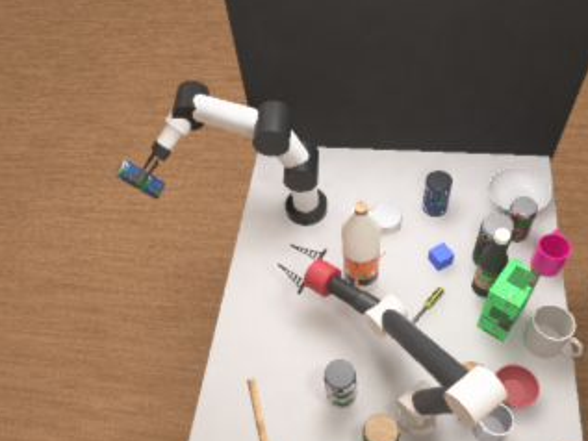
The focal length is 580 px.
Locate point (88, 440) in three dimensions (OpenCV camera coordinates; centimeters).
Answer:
(-72.9, 78.0, 202.6)

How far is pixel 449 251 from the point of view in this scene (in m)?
1.462

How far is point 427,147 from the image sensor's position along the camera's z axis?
169.5 cm

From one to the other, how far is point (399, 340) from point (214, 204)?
5.139ft

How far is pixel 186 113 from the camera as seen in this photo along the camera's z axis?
1485 mm

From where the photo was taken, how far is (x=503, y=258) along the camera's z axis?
130.3 cm

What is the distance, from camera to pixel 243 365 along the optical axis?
1384mm

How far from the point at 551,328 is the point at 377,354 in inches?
15.80

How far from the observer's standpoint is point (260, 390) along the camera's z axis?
1346 millimetres

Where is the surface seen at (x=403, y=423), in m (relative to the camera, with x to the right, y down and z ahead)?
(0.231, 0.431, 1.242)

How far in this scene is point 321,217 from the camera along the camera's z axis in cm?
159.5

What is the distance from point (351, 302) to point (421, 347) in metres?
0.254

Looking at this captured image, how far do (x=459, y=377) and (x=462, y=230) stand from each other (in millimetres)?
652

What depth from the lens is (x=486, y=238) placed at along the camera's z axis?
1.370 metres

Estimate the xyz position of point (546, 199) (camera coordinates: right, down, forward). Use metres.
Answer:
(0.652, -0.054, 1.544)

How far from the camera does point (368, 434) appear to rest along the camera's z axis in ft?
3.831
